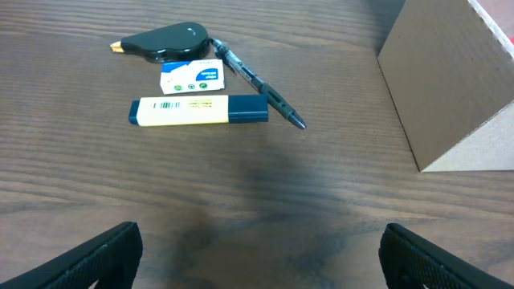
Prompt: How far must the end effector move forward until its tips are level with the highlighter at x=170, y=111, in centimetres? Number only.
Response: 13.4

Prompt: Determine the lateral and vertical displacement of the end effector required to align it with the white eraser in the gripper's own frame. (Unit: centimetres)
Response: 6.3 to the left, 2.5 up

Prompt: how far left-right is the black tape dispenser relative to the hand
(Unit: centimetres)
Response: 8.1 to the left

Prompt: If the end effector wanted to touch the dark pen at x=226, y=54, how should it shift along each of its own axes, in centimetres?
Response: 3.3 to the left, 3.9 up, 20.1 forward

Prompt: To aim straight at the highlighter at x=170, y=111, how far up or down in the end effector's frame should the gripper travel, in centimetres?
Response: 0.3 up

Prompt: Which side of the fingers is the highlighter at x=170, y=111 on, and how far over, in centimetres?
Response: 7.2 to the left

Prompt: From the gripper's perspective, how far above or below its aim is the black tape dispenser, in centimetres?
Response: 5.0 up

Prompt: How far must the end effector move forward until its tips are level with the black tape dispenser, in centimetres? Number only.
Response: 20.1

